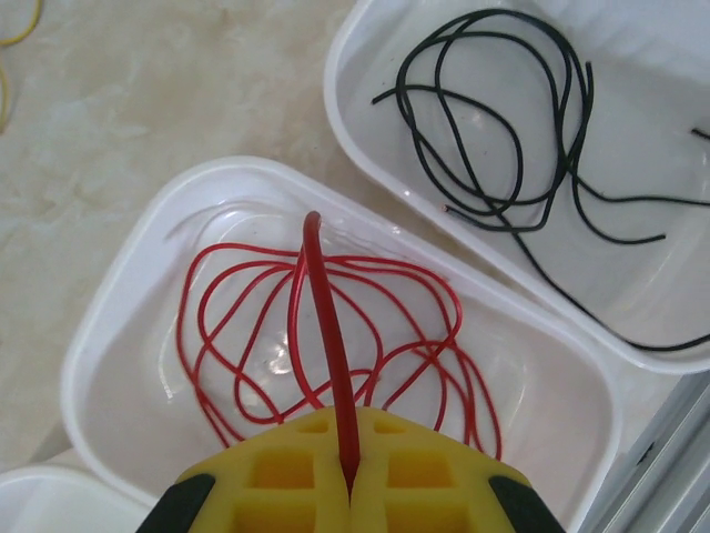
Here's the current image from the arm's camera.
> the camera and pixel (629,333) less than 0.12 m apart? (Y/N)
N.
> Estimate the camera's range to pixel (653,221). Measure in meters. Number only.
0.264
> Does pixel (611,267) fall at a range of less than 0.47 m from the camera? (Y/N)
Y.
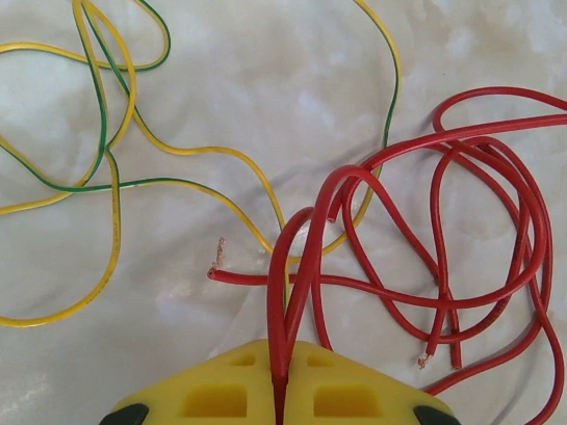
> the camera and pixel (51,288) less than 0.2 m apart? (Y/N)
Y.
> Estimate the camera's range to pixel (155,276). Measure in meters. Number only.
0.129
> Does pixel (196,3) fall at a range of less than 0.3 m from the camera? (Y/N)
Y.
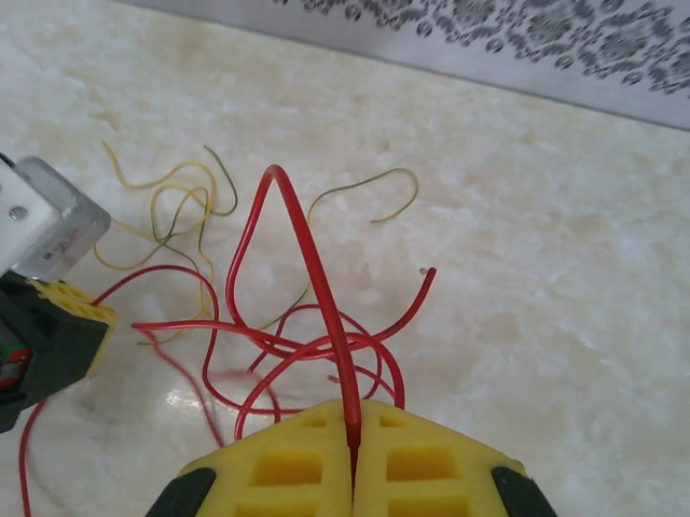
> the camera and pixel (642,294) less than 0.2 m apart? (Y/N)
N.
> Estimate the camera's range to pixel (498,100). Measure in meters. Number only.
0.380
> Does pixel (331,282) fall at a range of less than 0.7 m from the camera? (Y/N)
Y.
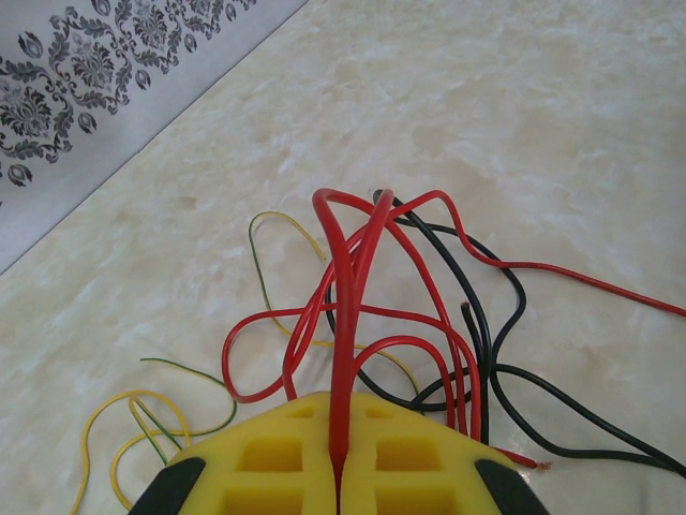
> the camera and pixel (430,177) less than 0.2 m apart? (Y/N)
N.
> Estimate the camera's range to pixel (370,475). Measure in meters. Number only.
0.061
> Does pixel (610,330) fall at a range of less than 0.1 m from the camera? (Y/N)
N.
